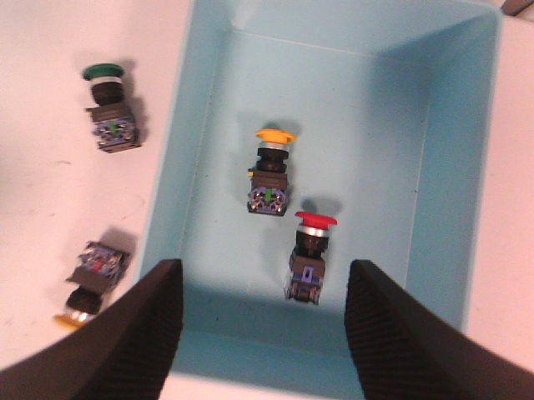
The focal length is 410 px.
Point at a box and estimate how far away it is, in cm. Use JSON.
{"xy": [379, 83], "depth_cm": 41.0}
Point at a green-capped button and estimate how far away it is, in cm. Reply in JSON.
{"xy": [98, 70], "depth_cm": 37.6}
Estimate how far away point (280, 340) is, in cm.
38.5
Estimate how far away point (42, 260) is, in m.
0.392
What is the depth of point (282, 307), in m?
0.388
